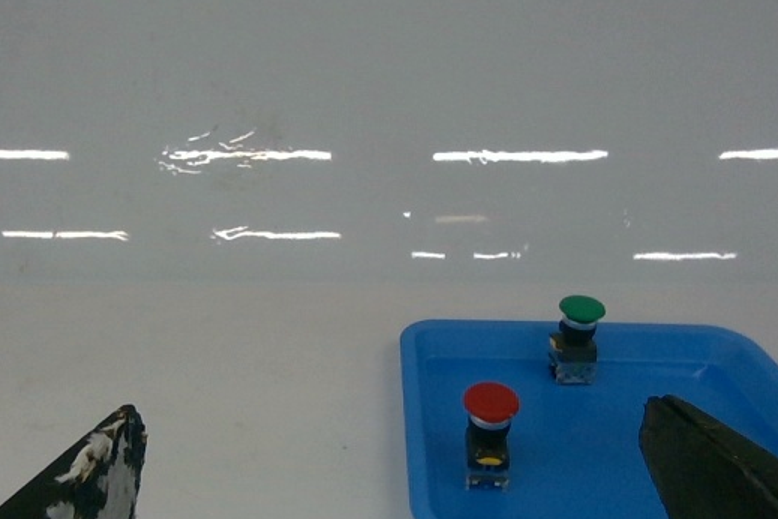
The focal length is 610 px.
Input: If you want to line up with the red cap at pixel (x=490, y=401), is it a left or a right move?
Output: right
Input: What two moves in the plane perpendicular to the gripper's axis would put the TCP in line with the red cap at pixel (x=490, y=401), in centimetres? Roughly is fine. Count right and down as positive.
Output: 9, 21
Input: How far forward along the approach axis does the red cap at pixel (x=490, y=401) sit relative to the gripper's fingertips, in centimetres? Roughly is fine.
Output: 24
